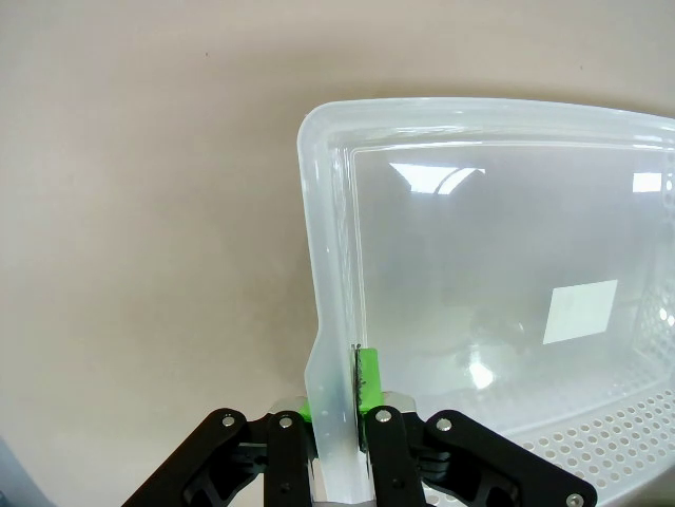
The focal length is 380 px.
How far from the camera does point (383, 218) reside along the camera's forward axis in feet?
0.564

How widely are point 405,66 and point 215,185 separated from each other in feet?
0.331

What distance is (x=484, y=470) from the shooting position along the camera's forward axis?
0.261ft

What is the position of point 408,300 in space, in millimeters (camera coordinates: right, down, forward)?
(36, 21, 190)

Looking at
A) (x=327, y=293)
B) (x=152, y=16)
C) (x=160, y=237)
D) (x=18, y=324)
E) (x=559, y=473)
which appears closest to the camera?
(x=559, y=473)

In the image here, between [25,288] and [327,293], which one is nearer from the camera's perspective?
[327,293]

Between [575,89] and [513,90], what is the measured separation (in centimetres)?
3.6

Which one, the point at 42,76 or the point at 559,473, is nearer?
the point at 559,473

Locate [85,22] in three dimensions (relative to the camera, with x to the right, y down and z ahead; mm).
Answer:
(-128, -120, 138)

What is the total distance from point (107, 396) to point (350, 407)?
0.204 meters

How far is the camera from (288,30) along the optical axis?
0.144 metres

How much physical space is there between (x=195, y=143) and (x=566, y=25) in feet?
0.616

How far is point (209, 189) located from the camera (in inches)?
6.71

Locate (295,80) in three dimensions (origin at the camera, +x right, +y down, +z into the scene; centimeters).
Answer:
(-1.8, -7.7, 15.3)

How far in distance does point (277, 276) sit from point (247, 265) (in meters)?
0.016

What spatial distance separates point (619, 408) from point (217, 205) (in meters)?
0.287

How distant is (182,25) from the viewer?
14.2 centimetres

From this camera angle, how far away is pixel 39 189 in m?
0.170

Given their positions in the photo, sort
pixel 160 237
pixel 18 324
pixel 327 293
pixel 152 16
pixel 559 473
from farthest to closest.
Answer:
pixel 18 324 > pixel 160 237 > pixel 152 16 > pixel 327 293 > pixel 559 473

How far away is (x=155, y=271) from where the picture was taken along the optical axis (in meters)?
0.186

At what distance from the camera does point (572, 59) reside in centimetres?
14.3

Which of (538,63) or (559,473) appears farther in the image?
(538,63)

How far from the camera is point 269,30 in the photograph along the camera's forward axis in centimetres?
14.4
